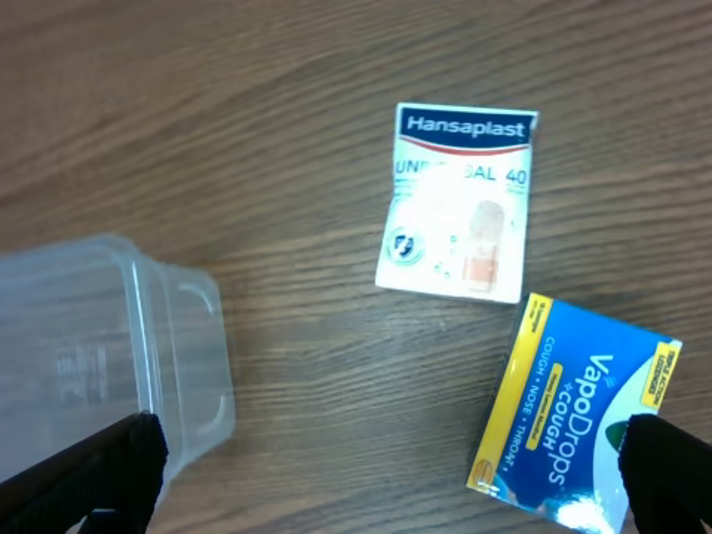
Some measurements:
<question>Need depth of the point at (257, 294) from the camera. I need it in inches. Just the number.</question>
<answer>12.7</answer>
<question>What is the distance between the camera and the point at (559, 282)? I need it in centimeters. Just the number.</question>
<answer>27.9</answer>
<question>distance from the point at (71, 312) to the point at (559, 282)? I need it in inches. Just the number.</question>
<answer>13.0</answer>
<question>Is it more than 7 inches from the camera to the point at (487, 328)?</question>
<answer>yes</answer>
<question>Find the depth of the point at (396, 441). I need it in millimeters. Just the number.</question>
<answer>293</answer>
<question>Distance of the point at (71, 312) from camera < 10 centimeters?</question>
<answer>no</answer>
